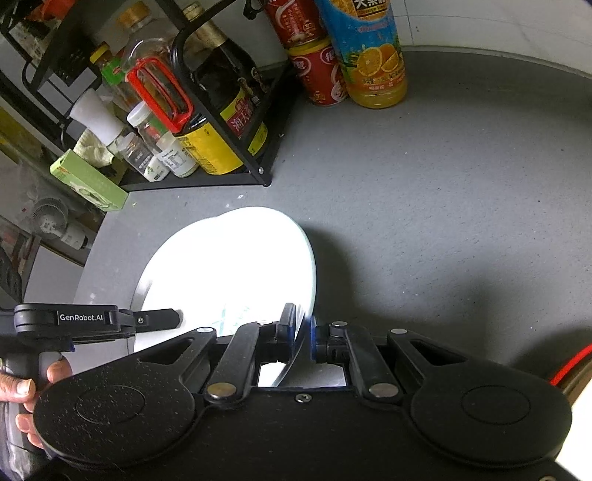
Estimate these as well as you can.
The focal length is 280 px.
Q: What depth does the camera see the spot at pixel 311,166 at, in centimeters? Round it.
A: About 31 cm.
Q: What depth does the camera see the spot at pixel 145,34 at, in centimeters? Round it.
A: About 17 cm.
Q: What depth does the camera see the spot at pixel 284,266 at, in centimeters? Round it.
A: About 16 cm.
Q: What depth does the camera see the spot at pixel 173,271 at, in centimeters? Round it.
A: About 21 cm.
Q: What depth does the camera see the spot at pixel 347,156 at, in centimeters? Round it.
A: About 29 cm.
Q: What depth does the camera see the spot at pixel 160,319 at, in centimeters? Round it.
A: About 18 cm.
